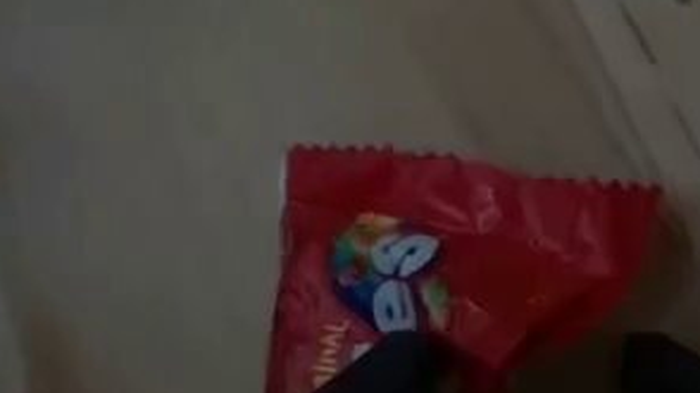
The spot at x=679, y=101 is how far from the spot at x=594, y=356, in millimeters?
37 millimeters
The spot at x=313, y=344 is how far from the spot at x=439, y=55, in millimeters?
49 millimeters
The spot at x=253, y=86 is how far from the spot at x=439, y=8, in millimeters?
39 millimeters
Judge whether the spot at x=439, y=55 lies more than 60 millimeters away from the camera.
yep
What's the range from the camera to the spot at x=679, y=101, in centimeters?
10.1 centimeters
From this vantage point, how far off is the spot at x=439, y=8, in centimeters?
12.3 centimeters
